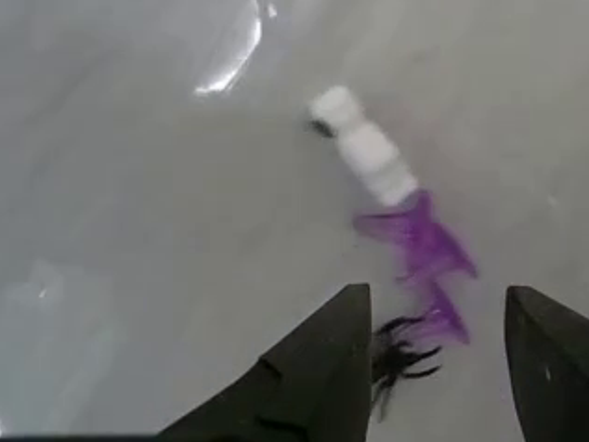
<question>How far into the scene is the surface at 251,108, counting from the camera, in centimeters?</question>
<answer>15.7 cm</answer>
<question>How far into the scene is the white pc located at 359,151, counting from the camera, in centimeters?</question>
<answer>15.7 cm</answer>
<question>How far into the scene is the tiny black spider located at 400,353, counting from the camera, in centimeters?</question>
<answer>18.4 cm</answer>
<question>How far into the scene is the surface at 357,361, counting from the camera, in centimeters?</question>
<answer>8.1 cm</answer>
